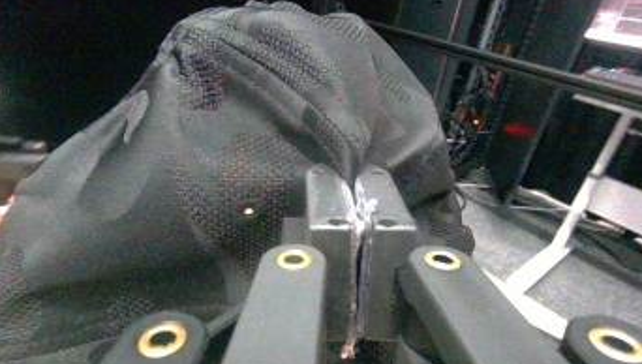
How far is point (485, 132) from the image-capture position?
6.956 ft

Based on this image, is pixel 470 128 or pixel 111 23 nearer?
pixel 111 23

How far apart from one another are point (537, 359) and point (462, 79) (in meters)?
2.191

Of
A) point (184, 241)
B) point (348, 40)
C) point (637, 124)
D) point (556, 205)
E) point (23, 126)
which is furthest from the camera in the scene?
point (556, 205)

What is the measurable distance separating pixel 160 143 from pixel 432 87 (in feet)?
5.120

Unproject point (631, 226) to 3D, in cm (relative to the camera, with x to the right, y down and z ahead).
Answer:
(113.9, 16.2, 154.2)

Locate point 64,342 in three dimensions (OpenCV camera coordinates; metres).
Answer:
(-0.067, 0.042, 0.103)

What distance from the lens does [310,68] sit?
12.6 centimetres

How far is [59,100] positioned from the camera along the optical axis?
1049 mm

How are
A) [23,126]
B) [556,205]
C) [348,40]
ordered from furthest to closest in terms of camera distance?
[556,205]
[23,126]
[348,40]

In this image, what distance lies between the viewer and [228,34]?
127 mm

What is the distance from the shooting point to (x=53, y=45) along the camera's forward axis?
3.216 feet

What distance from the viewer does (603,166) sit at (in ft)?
4.968

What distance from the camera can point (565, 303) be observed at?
1532 mm

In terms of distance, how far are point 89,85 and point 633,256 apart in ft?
7.276

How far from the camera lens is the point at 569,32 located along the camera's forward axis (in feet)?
5.531

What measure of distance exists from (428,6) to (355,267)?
1483 mm

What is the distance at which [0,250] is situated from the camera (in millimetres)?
120

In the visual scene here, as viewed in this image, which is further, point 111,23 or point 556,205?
point 556,205

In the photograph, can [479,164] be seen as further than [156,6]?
Yes

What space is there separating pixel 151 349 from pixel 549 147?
7.403ft

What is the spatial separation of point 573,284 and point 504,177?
514 millimetres

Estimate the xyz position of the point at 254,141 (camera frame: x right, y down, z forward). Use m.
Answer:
(-0.019, -0.012, 0.118)
